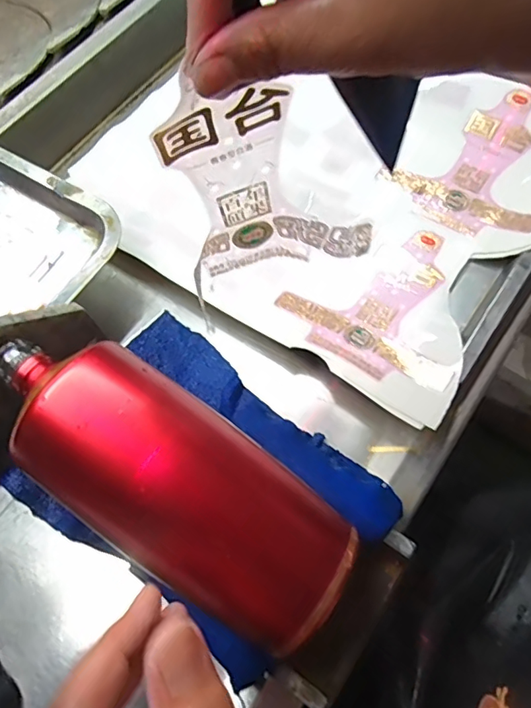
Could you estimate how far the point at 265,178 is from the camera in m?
0.238

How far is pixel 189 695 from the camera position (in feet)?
0.465

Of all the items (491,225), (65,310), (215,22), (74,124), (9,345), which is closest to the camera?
(215,22)

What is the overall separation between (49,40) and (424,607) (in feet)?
2.066

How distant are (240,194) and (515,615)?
31.8 centimetres

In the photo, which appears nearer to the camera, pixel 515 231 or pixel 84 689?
pixel 84 689

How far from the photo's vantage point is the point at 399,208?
17.02 inches

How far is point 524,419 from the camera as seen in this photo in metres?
0.922

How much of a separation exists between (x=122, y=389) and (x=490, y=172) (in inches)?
14.22

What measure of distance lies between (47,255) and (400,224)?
28.1 centimetres

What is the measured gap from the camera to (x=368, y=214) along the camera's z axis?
0.429 meters

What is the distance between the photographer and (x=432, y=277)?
400 mm

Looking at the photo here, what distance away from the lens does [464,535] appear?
15.33 inches

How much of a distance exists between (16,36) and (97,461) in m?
0.523

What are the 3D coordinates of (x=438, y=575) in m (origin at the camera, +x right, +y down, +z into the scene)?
(0.124, 0.159, 0.368)

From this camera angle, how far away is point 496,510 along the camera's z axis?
15.76 inches

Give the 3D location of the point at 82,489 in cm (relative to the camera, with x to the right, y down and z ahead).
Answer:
(-8.7, 6.5, 24.5)

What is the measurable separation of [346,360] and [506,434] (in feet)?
2.575

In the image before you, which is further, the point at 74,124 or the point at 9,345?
the point at 74,124

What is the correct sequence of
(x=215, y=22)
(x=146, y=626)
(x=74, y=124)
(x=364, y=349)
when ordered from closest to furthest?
(x=215, y=22), (x=146, y=626), (x=364, y=349), (x=74, y=124)

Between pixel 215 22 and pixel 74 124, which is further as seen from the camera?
pixel 74 124

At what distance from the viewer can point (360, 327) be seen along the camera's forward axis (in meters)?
0.380

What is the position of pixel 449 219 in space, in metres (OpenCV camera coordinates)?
(0.152, -0.111, 0.425)
